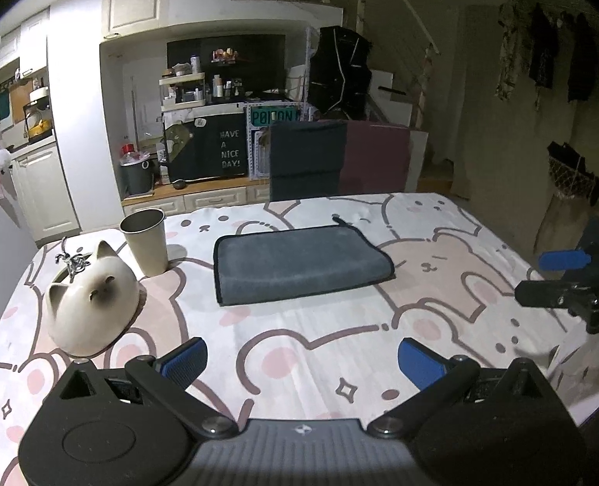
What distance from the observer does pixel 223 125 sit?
1975 mm

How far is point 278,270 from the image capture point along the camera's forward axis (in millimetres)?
488

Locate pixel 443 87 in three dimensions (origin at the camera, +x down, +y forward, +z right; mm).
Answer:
(-1745, 2568, 1545)

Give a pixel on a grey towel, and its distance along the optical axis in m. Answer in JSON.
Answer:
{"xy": [299, 263], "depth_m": 0.511}

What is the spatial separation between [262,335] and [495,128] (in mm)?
3012

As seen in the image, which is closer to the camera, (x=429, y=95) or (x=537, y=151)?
(x=537, y=151)

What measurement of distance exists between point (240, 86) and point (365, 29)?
1066 mm

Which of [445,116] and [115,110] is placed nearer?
[115,110]

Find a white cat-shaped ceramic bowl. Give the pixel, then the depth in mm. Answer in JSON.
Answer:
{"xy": [92, 300], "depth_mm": 316}

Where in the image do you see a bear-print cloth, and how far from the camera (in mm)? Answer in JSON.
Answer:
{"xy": [438, 269], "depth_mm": 531}

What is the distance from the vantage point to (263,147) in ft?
6.861

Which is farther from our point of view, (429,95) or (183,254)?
(429,95)

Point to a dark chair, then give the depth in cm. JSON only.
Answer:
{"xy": [307, 160], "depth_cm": 133.3}

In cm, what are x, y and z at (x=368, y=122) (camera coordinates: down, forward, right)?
(-92.2, 203.1, 51.6)

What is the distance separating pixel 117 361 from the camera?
326mm

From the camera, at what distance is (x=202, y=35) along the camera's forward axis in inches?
70.25

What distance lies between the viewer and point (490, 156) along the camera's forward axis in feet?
7.849

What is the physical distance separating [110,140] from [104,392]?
7.375ft

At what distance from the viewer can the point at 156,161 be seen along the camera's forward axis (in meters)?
2.110

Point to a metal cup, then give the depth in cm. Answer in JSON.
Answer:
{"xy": [144, 245], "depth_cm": 43.8}

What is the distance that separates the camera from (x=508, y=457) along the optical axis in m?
0.035

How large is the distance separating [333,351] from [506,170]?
283.6 centimetres
